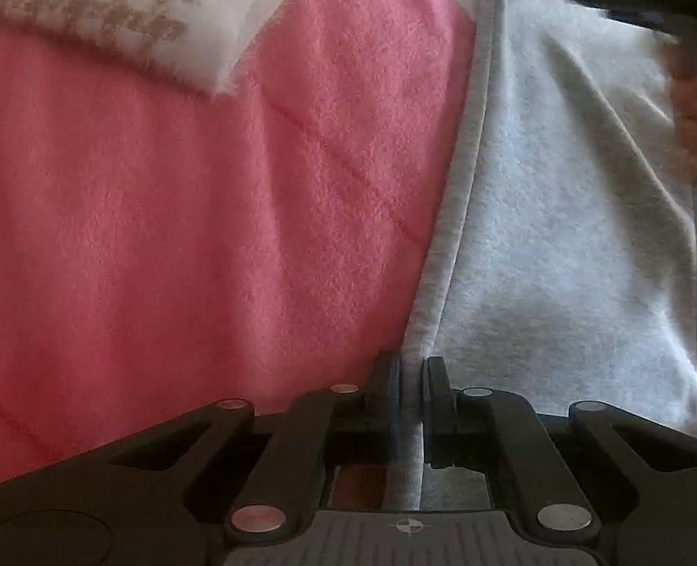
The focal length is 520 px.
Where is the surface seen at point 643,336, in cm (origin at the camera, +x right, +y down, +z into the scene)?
(13.4, 2.7, 20.8)

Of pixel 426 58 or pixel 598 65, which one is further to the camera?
pixel 598 65

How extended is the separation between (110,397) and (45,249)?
0.040 m

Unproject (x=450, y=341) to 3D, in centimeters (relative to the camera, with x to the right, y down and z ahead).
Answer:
(3.2, 1.9, 16.4)

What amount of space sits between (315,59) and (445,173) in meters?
0.067

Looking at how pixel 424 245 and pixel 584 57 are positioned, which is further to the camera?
pixel 584 57

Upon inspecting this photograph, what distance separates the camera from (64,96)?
0.414 feet

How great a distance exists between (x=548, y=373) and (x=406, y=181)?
0.087 m

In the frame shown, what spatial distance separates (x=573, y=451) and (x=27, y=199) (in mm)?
138

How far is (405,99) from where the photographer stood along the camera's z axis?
0.647 feet

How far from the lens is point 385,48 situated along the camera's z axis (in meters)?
0.202

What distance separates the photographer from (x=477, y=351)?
16.5 cm

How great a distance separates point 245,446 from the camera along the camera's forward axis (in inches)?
3.60

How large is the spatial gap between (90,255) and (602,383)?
0.185 meters

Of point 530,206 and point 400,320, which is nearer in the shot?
point 400,320

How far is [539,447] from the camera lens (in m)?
0.081

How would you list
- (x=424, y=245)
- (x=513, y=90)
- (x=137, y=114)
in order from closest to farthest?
(x=137, y=114) < (x=424, y=245) < (x=513, y=90)

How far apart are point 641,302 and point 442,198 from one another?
0.115 metres

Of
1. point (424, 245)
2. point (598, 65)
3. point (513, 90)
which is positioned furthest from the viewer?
point (598, 65)

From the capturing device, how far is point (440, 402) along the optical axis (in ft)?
0.366

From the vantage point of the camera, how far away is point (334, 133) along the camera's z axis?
0.566 feet

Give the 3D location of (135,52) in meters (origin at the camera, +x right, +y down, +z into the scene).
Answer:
(-0.066, -0.066, 0.134)

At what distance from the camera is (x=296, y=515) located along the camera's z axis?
0.067 metres
